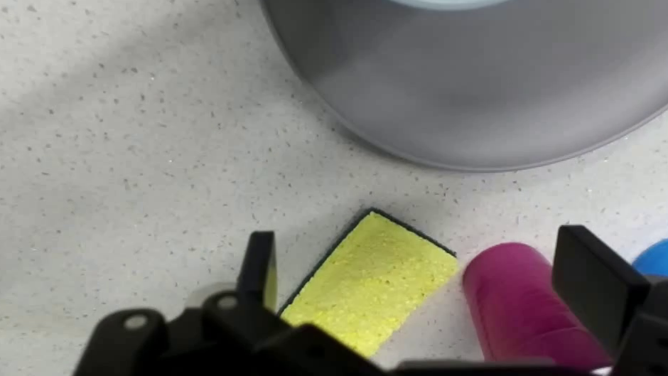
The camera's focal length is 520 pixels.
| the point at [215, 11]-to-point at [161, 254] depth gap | 6.8 centimeters |
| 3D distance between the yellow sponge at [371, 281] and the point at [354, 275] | 1.2 centimeters |
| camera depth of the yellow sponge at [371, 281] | 32.4 centimeters |
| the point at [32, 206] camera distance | 29.1 centimeters |
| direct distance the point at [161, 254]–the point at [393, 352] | 18.3 centimeters |
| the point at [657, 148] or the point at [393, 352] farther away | the point at [393, 352] |
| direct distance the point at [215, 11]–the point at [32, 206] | 15.5 centimeters |
